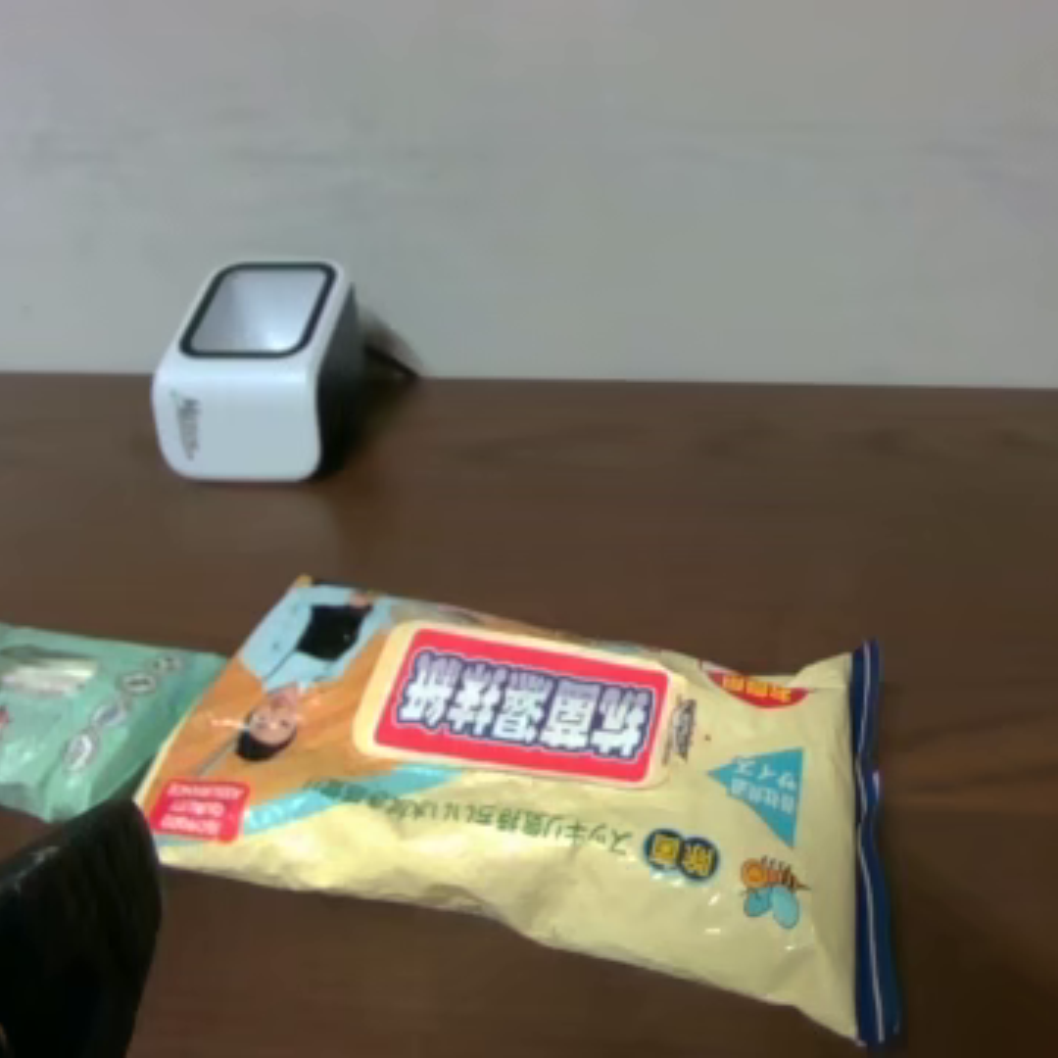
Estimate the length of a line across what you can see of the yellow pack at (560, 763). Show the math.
Actual span ≈ 19.8 cm
Endpoints: (223, 678), (875, 844)
Span in the image = sqrt((875 - 223)^2 + (844 - 678)^2) = 673 px
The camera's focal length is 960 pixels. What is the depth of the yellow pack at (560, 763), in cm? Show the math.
Depth = focal length * actual span / span in the image = 960 * 19.8 / 673 = 28.2 cm
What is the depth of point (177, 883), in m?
0.288
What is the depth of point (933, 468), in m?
0.493
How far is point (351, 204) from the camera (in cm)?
56.0
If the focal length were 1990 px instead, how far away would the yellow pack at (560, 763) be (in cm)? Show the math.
Depth = focal length * actual span / span in the image = 1990 * 19.8 / 673 = 58.5 cm
